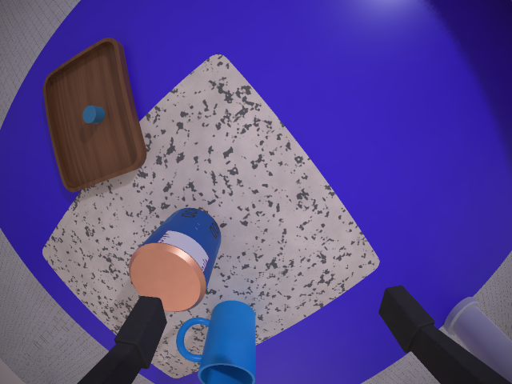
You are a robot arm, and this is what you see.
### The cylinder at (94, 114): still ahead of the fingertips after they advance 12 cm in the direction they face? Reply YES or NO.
YES

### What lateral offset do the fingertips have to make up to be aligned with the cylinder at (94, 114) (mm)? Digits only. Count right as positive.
-201

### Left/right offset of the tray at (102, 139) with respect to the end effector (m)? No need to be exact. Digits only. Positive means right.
-0.20

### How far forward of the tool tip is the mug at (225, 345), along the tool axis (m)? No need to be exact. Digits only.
0.11

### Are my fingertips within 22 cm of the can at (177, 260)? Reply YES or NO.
YES

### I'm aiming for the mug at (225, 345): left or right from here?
left

